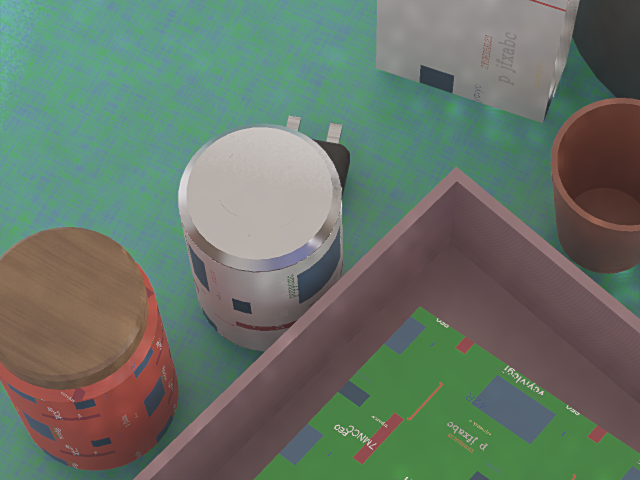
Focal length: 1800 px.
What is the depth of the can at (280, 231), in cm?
83.7
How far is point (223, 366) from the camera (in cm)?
89.3
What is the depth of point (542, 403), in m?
0.806
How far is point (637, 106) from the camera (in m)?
0.863
